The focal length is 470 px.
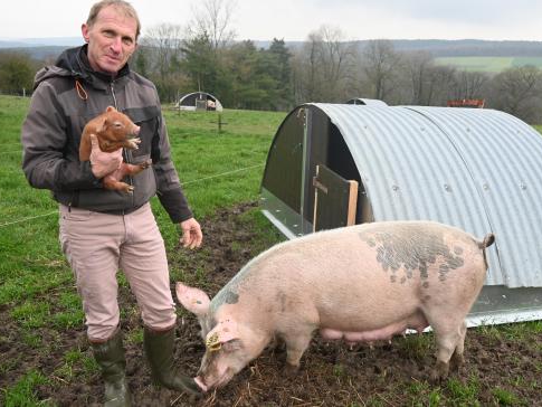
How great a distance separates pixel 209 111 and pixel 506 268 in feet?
103

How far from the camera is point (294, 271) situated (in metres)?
3.37

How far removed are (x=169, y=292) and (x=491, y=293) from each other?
3266 mm

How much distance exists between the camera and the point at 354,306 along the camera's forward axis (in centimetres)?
339

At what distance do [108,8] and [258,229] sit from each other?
5348 mm

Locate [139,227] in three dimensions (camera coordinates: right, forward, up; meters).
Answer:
(-0.84, 3.03, -0.15)

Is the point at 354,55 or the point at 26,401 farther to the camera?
the point at 354,55

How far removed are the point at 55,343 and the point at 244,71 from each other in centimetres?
4821

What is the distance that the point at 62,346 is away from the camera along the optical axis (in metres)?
4.36

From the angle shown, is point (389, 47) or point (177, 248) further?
point (389, 47)

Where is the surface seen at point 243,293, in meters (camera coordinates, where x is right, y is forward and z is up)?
(-0.20, 3.38, -0.65)

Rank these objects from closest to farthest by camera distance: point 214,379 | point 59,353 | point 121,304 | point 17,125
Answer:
point 214,379, point 59,353, point 121,304, point 17,125

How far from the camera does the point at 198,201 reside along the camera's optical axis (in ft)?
29.8

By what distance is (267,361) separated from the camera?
391cm

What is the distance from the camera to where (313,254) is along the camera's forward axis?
345 cm

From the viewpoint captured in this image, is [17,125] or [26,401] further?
[17,125]

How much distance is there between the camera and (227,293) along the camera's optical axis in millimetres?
3434

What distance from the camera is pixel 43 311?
16.2 feet

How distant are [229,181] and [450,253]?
7.85 metres

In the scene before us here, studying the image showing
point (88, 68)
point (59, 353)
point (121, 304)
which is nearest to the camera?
point (88, 68)

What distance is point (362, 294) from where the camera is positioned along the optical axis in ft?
11.1

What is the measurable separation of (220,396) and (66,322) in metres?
2.06

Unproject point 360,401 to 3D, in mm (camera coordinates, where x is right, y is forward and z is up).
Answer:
(680, 3531, -1506)
